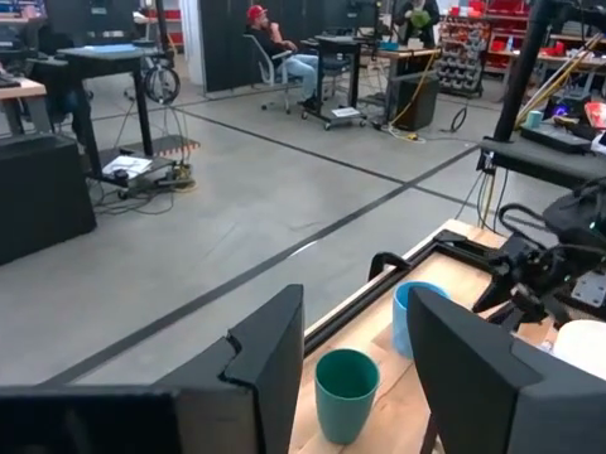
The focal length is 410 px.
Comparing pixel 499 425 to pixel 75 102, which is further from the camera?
pixel 75 102

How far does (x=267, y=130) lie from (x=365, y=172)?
1.47 meters

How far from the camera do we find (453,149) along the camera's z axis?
4.05 meters

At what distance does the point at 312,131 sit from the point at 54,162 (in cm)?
271.5

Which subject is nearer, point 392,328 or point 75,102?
point 392,328

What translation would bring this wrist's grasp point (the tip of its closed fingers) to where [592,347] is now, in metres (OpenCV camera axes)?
(0.235, 0.084, 0.230)

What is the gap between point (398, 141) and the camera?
13.813 ft

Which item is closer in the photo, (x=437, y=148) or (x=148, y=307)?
(x=148, y=307)

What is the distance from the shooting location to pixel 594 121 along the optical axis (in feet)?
4.21

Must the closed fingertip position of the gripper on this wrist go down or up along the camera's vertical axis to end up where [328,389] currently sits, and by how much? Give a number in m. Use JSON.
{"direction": "down", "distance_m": 0.186}

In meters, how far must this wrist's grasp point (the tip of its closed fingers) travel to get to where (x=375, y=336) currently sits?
0.60

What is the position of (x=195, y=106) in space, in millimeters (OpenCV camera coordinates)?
(-1368, -1533, 5277)

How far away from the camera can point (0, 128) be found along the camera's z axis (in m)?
2.96

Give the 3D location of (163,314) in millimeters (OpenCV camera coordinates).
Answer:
(-651, 411, 1939)

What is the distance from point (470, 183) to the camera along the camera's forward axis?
3.33m

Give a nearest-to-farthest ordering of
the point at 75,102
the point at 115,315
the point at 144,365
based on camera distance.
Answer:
1. the point at 144,365
2. the point at 115,315
3. the point at 75,102

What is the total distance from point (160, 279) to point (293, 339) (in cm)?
223.3

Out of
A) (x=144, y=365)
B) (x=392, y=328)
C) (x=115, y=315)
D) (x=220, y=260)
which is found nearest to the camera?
(x=392, y=328)

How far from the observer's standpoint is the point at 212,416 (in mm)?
41

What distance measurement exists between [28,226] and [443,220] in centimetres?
252.0

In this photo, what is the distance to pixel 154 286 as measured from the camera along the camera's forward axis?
2121 mm

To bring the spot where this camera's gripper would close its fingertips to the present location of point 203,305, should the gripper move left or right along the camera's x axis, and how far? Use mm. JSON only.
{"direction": "left", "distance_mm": 491}

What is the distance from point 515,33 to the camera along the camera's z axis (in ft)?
18.04

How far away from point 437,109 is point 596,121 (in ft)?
14.45

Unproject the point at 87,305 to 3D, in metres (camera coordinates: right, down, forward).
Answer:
(-1.028, 0.378, 1.990)

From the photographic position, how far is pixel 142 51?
112.31 inches

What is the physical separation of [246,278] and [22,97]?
1739 millimetres
